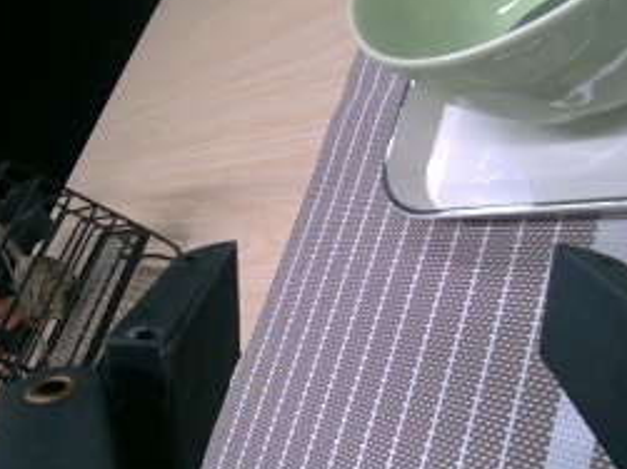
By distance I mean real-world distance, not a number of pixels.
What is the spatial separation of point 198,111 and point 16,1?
36.67 inches

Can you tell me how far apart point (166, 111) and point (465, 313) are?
40.9cm

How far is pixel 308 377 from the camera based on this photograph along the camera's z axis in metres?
0.220

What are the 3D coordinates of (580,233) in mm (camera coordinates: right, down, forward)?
(81, 0, 160)

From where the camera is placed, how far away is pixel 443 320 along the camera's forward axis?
18.3 centimetres

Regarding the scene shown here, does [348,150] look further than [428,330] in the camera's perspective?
Yes

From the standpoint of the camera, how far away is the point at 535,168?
0.588 feet

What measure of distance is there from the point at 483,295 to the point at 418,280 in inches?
1.14

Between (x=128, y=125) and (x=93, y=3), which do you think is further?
(x=93, y=3)

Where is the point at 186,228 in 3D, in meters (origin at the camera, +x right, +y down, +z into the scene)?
(-0.085, -0.004, 0.368)

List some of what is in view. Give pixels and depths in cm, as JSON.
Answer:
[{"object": "placemat", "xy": [410, 352], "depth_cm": 18.7}]

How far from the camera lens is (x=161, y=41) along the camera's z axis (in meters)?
0.644

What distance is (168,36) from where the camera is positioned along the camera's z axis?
2.067 ft

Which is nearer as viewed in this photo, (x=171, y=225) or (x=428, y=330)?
(x=428, y=330)

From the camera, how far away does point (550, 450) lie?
13.9 cm

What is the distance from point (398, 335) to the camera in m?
0.195

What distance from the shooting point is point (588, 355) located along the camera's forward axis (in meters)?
0.084

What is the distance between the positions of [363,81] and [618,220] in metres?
0.165
